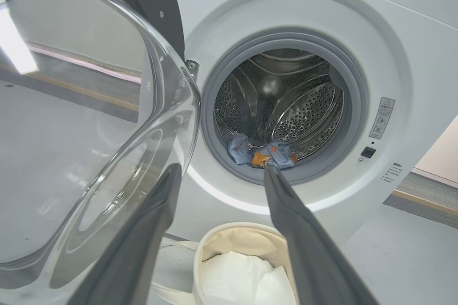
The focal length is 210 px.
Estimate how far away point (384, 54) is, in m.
0.334
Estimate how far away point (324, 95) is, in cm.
71.4
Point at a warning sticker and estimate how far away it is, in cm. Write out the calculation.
Pixel: (387, 103)
Opposite edges: (375, 138), (388, 99)
Apparent span = √((388 - 375)² + (138 - 99)²) = 41 px
True span ≈ 8.0 cm
Depth = focal length × true span / apparent span = 210 × 8.0 / 41 = 41.0 cm
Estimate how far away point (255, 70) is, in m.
0.699
